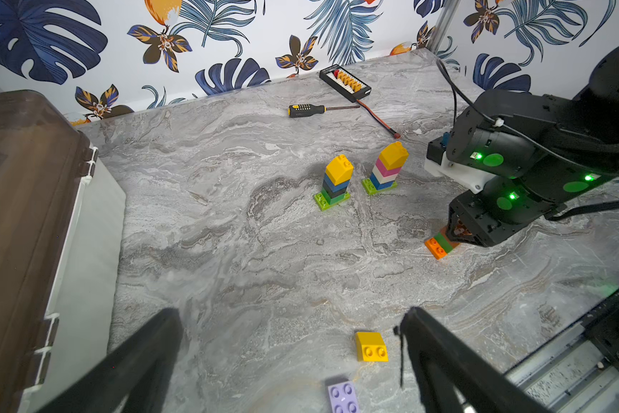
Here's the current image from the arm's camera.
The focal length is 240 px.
1. What planar nudge makes the fingers point straight at the purple brick at 342,396?
6 cm right, 25 cm down
2. Operator question: how far should I jog the arm left/right and up/down to center on the loose yellow brick at 371,346?
10 cm right, 22 cm down
3. How far in front of the tool tip does the purple brick at 342,396 sit along the gripper's pointing direction, ignoring sideways offset?
9 cm
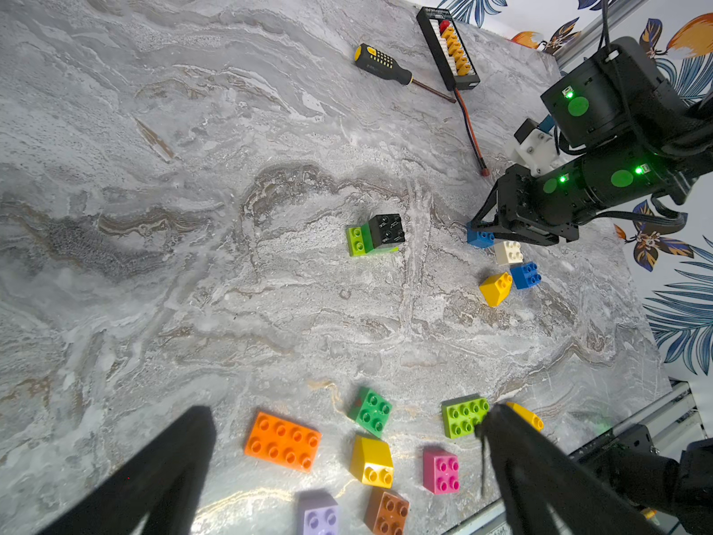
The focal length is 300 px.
4. What planar nudge makes the fingers point straight at the loose lego at 284,440?
6 cm left, 17 cm down
5. How far in front of the tool tip does the lime-green brick at 358,238 sit along the gripper's pointing direction, ignoring sideways offset?
26 cm
